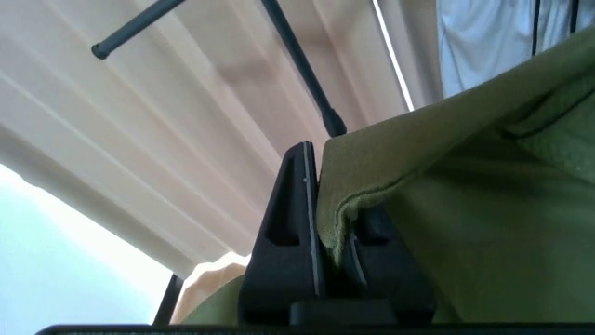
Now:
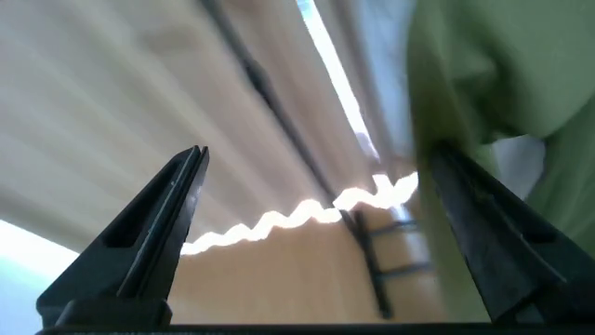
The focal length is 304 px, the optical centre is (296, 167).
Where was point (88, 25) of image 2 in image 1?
[176, 56]
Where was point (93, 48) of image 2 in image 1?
[177, 75]
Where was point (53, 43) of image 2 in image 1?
[145, 69]
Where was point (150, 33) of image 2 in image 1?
[229, 65]
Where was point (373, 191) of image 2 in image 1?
hidden
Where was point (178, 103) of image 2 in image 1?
[246, 127]
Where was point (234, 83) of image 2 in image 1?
[301, 113]
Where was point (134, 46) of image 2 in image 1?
[213, 75]
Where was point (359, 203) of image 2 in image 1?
hidden
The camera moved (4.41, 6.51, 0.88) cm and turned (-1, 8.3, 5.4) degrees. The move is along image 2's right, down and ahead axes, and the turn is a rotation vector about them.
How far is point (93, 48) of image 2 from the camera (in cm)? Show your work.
In image 1: (177, 75)
Lens distortion: small
With the camera's turn undone = (177, 75) rotated by (1, -8.3, -5.4) degrees = (113, 77)
Parallax in y = 77 − 48 = 29 px
Pixels from centre = 77 − 167 = -90 px
Depth = (focal length × move down − pixels from centre × move ahead) / parallax = (304 × 6.51 − (-90) × 0.88) / 29 = (1979.04 − (-79.2)) / 29 = 2058.24 / 29 = 71.0 cm
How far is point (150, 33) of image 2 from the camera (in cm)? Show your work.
In image 1: (229, 65)
Lens distortion: small
With the camera's turn undone = (229, 65) rotated by (1, -8.3, -5.4) degrees = (170, 63)
Parallax in y = 63 − 33 = 30 px
Pixels from centre = 63 − 167 = -104 px
Depth = (focal length × move down − pixels from centre × move ahead) / parallax = (304 × 6.51 − (-104) × 0.88) / 30 = (1979.04 − (-91.52)) / 30 = 2070.56 / 30 = 69.0 cm
